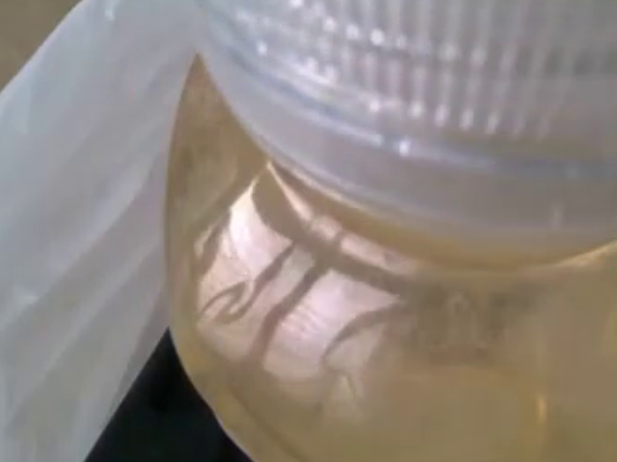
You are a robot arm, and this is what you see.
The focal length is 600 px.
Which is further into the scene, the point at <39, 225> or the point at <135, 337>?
The point at <135, 337>.
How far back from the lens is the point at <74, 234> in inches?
8.5 inches.
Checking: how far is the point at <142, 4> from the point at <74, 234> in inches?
3.2 inches.
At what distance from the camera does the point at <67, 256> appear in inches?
8.4 inches.
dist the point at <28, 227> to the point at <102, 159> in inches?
1.3 inches.
